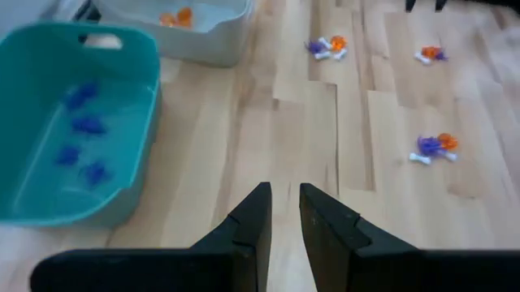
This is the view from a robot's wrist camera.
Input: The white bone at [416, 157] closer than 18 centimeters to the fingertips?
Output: no
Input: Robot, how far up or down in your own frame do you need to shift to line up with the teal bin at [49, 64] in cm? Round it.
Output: up 4
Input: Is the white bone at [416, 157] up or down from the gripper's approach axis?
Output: down
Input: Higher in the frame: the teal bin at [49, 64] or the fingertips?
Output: the teal bin at [49, 64]
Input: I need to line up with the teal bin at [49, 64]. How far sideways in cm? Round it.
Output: left 25
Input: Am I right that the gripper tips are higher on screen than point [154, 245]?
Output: yes
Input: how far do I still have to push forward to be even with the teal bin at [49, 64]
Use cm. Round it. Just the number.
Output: 21
